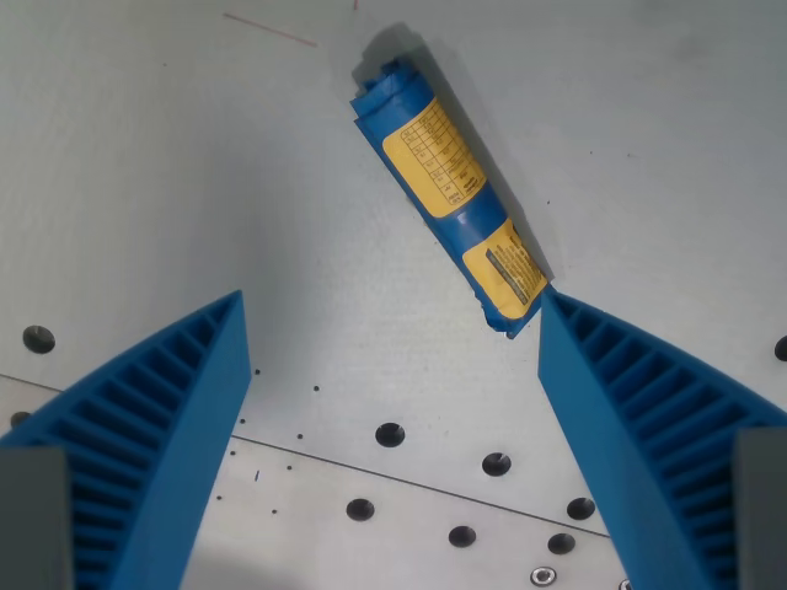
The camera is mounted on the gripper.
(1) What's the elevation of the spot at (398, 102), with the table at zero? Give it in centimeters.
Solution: 2.6cm.
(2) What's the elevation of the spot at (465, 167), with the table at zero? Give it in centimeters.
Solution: 2.4cm.
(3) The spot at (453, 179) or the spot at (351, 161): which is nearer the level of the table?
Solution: The spot at (351, 161).
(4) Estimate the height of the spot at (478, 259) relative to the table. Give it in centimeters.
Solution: 2.7cm.
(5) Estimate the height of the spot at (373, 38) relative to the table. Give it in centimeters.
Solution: 0.0cm.
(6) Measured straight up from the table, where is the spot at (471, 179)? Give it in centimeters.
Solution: 2.4cm.
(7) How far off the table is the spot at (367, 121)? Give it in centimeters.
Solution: 2.1cm.
